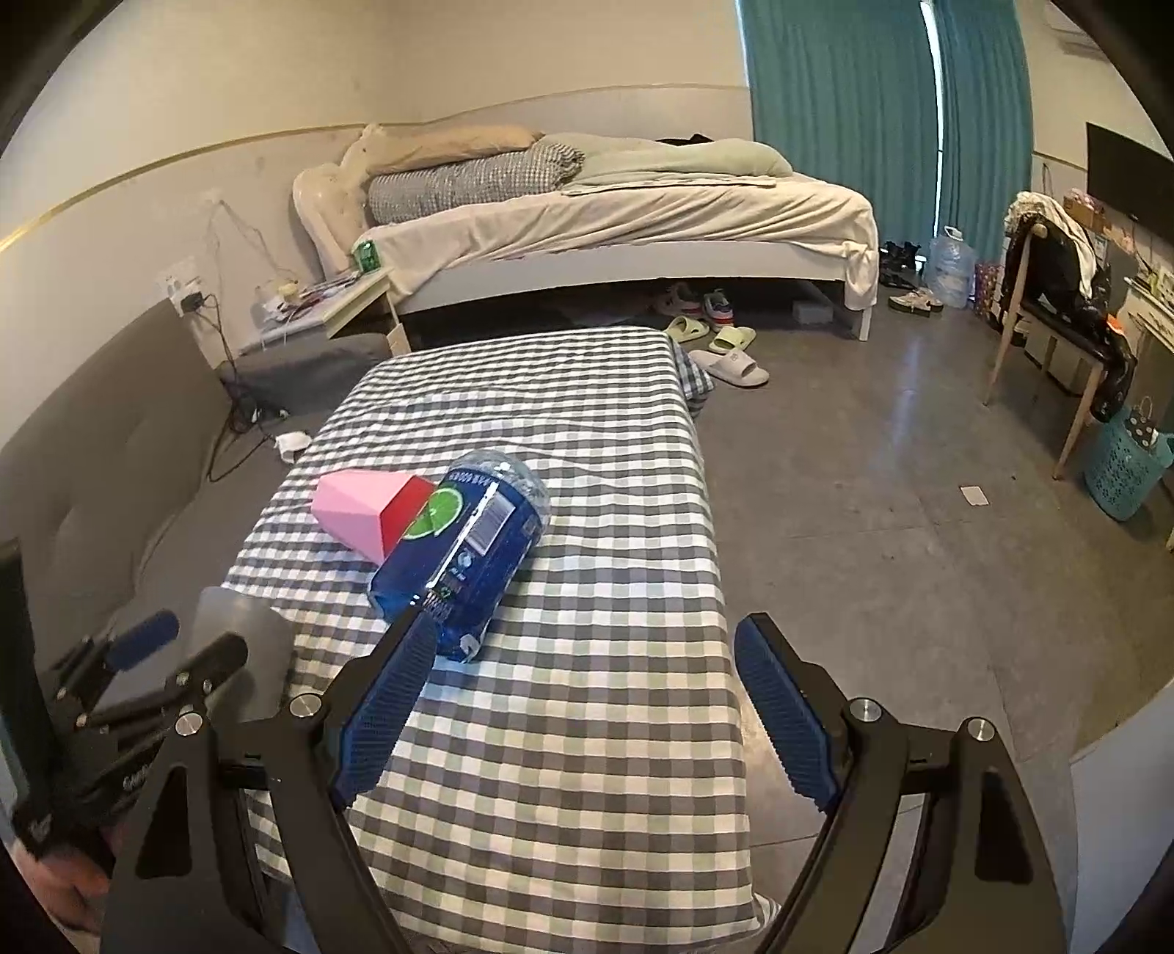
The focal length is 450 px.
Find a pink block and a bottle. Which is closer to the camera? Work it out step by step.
Pink block: at (365, 508), depth ~ 25.2 cm
Bottle: at (458, 555), depth ~ 21.4 cm
Compare the depths: 21.4 < 25.2
Answer: bottle
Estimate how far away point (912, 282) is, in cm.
207.8
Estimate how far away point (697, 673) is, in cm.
21.2
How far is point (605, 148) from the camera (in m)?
1.678
